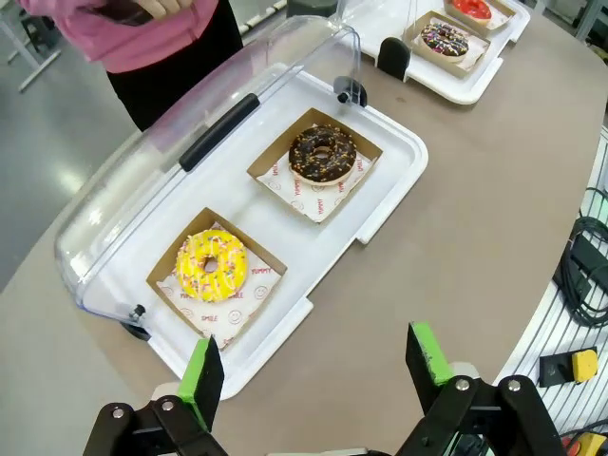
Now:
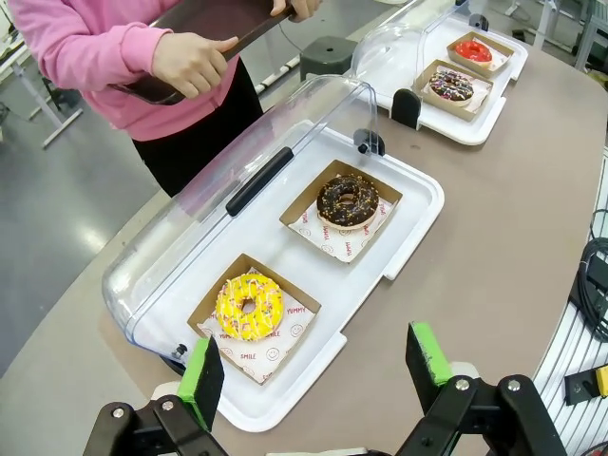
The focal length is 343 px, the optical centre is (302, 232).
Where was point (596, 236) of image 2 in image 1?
[583, 214]
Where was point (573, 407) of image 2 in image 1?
[546, 389]
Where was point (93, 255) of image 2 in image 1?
[67, 201]
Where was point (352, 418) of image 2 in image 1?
[316, 389]
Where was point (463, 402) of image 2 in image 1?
on the gripper
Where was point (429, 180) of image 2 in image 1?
[413, 138]
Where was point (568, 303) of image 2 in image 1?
[550, 282]
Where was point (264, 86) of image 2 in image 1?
[248, 27]
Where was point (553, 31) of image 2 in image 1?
[555, 2]
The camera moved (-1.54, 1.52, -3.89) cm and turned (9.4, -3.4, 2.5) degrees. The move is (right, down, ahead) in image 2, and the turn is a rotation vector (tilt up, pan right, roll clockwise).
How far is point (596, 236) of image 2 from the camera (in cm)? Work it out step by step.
In image 1: (583, 214)
Lens distortion: too large to triangulate
Estimated depth ≈ 58.0 cm
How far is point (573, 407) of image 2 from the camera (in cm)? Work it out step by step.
In image 1: (546, 389)
Lens distortion: too large to triangulate
Estimated depth ≈ 43.3 cm
